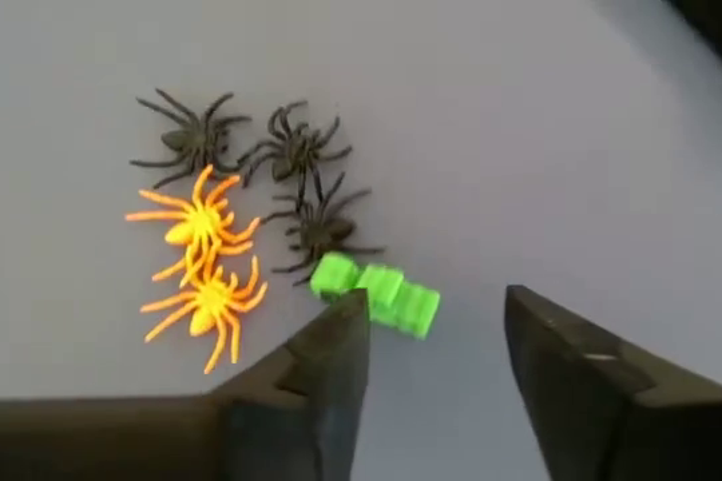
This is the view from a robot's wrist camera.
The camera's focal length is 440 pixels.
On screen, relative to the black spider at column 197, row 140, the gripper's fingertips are lower.
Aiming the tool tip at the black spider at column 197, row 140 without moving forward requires 6.8cm left and 3.8cm up.
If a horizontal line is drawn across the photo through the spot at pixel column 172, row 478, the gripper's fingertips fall above it.
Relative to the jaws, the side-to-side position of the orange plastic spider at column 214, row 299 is 6.0cm left.
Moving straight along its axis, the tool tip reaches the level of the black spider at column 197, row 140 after 3.5cm.
